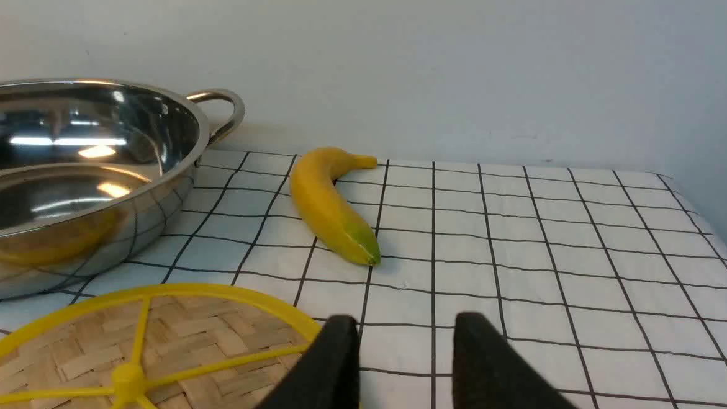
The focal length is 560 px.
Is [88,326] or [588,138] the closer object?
[88,326]

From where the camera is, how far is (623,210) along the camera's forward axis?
54.0cm

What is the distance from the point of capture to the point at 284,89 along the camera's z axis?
576 mm

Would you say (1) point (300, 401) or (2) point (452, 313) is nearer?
(1) point (300, 401)

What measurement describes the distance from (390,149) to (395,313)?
0.261m

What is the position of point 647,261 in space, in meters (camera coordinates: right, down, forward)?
(0.238, 0.048, 0.462)

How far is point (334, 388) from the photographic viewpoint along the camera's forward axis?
0.280ft

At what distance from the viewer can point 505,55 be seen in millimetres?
551

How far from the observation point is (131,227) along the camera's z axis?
1.289 ft

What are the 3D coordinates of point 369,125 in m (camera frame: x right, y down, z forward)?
(0.006, -0.083, 0.594)

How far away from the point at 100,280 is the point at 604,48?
0.488 metres

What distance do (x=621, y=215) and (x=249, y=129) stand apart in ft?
1.260

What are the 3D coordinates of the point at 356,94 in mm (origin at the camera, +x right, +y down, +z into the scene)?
(-7, -113, 577)

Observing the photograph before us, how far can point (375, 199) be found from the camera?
52.3 cm

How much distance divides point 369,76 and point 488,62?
0.389 ft

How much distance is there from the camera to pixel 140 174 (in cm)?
52.7

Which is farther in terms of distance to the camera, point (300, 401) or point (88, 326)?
point (88, 326)

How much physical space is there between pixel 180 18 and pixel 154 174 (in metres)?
0.150

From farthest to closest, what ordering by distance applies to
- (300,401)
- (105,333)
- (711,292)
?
(711,292) > (105,333) > (300,401)

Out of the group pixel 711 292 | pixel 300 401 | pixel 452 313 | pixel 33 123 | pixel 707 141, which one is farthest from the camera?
pixel 707 141

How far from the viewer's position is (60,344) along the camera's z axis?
0.325 metres

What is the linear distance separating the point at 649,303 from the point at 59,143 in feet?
1.716

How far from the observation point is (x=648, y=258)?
1.531ft
